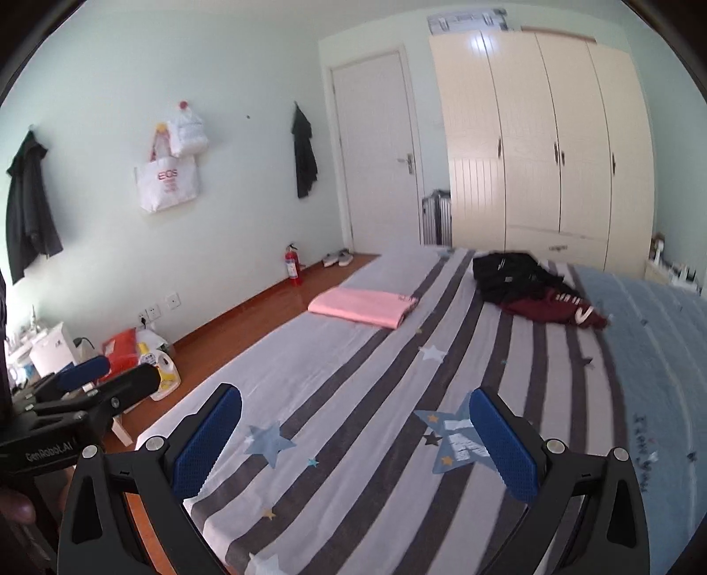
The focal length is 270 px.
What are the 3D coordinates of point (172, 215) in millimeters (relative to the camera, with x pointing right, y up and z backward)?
(-1203, 602, -1446)

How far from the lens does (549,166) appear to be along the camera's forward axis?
1.259 m

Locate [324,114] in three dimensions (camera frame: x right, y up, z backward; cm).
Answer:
(-31.7, 202.4, -236.9)

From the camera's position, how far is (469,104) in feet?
4.441

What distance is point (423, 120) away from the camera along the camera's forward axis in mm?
2015

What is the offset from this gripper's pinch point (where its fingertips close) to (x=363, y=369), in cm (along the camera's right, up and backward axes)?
(2.0, -10.2, -47.3)

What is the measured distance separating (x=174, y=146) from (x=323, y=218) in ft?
5.548

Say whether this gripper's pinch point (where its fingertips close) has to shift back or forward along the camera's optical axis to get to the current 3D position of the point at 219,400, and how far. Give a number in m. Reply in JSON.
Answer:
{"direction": "back", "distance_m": 0.037}

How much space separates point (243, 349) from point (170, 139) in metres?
1.468

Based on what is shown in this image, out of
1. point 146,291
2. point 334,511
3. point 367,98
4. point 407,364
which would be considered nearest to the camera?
point 334,511

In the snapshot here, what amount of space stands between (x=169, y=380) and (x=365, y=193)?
2427 mm

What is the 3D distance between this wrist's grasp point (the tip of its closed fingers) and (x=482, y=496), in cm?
34.7

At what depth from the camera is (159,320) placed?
4.910ft

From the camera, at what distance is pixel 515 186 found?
4.777 feet

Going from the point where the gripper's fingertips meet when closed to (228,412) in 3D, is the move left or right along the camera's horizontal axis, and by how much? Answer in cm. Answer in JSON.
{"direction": "left", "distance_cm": 5.1}

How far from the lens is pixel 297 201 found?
7.791 feet

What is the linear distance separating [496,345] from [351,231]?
2.576m

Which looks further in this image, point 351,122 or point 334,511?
point 351,122

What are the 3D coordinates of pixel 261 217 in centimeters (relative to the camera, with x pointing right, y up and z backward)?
(-76.5, 73.4, -209.3)

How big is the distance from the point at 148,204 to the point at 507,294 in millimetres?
1879

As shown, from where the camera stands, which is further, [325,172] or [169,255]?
[325,172]

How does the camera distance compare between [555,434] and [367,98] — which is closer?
[555,434]

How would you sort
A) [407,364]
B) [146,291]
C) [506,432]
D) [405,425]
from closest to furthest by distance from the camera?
1. [506,432]
2. [405,425]
3. [407,364]
4. [146,291]

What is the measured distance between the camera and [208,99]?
137.4cm

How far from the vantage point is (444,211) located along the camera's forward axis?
1.926 meters

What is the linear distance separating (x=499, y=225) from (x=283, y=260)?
1791 mm

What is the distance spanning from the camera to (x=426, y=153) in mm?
2162
